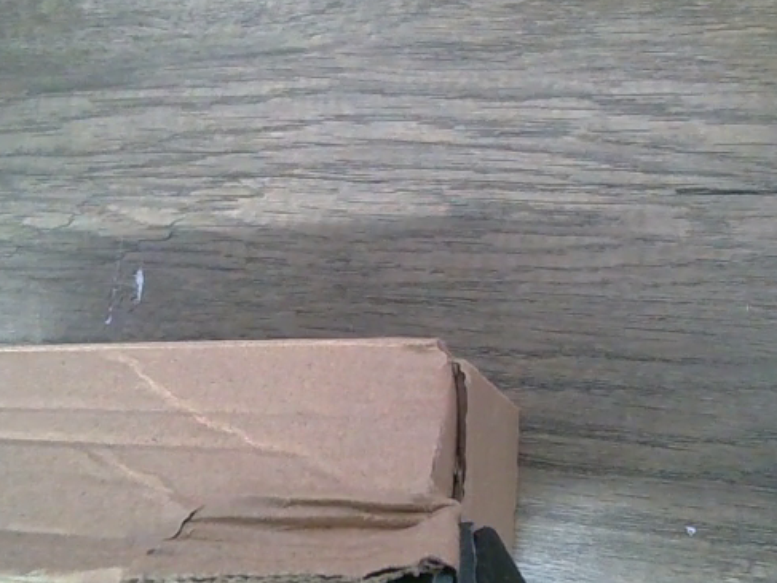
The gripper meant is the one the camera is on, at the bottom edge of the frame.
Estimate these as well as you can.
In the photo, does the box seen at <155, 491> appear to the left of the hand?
Yes.
